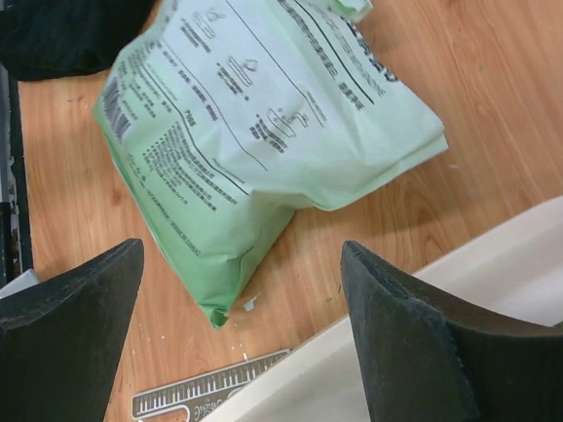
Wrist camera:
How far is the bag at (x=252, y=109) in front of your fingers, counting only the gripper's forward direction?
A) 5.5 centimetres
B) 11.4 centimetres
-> B)
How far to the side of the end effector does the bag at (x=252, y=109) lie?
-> 0.4 centimetres to the right
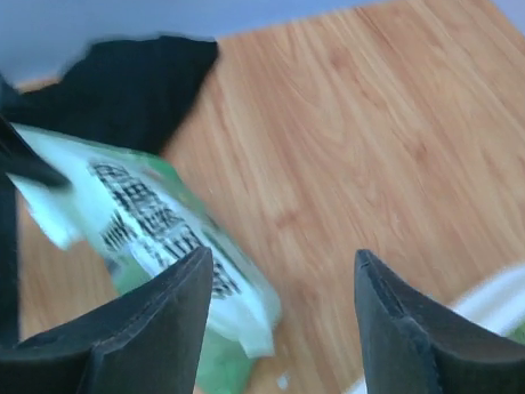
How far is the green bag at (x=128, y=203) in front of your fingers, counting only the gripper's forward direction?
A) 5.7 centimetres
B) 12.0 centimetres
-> B)
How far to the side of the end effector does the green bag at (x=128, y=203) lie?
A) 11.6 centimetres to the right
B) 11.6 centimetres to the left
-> B)
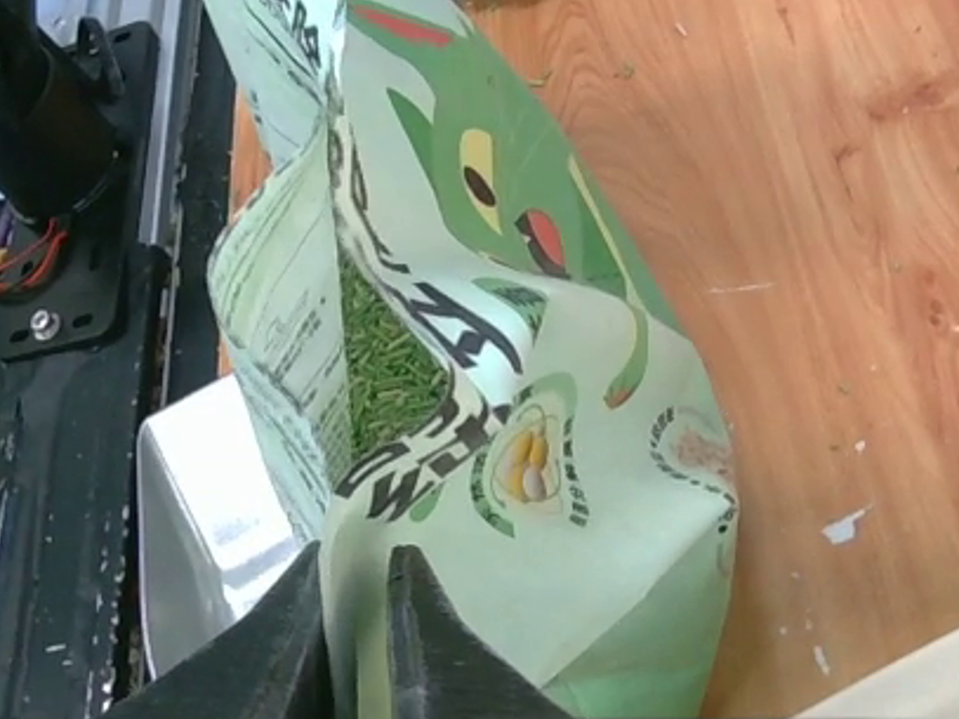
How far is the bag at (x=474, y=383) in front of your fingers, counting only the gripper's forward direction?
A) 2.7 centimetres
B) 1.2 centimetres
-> A)
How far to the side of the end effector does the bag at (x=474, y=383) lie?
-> 1.8 centimetres to the right
